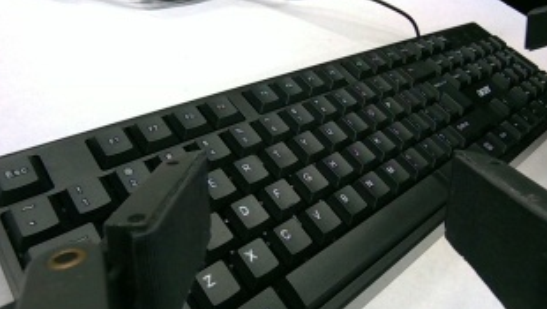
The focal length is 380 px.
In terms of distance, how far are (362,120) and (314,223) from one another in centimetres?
8.2

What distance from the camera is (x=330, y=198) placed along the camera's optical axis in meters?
0.19

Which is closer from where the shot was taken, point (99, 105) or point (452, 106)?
point (99, 105)

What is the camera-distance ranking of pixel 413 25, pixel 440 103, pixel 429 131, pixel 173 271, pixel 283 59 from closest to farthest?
1. pixel 173 271
2. pixel 429 131
3. pixel 440 103
4. pixel 283 59
5. pixel 413 25

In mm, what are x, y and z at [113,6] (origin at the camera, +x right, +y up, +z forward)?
(-116, 109, 285)

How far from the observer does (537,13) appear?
0.754ft

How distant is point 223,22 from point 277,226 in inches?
7.85

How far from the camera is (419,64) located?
0.949ft

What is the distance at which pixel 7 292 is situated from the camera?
5.81 inches

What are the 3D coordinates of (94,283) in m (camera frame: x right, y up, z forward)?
(-0.027, -0.020, 0.061)

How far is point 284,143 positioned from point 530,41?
17.7 cm

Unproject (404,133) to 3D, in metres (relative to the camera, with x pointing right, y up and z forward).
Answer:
(0.081, 0.013, 0.229)

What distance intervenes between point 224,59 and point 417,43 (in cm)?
16.2

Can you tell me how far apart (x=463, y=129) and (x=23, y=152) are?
245 millimetres

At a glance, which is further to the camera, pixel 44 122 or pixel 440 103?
pixel 440 103

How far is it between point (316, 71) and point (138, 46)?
4.74 inches

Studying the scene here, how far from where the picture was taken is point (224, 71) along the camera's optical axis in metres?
0.26

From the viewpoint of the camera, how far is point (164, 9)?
0.976 feet

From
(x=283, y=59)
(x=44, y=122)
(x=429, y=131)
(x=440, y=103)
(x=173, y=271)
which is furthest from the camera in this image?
(x=283, y=59)

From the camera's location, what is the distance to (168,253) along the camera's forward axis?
75 millimetres

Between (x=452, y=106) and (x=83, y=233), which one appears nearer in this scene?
(x=83, y=233)

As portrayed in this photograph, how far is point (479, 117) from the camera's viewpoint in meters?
0.26

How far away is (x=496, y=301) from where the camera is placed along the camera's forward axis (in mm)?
190
